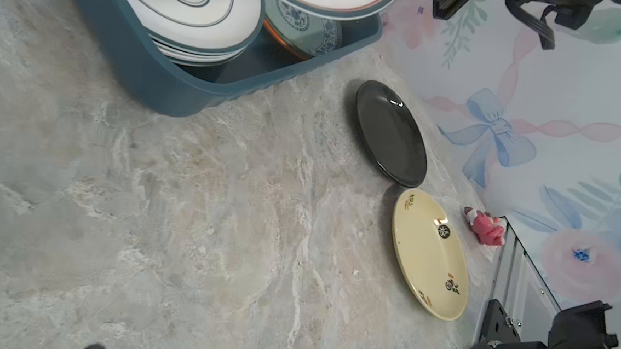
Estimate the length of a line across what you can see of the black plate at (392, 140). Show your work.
Real size ~ 14.9 cm
Opposite edges: (363, 83), (418, 185)
Apparent size = sqrt((418 - 363)**2 + (185 - 83)**2) = 116 px
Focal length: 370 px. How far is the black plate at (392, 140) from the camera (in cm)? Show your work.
Distance from the camera = focal length * real size / apparent size = 370 * 14.9 / 116 = 47.5 cm
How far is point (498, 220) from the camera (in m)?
0.572
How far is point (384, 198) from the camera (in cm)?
46.3
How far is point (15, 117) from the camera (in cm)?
23.0
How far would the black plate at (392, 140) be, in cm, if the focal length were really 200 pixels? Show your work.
Distance from the camera = focal length * real size / apparent size = 200 * 14.9 / 116 = 25.7 cm
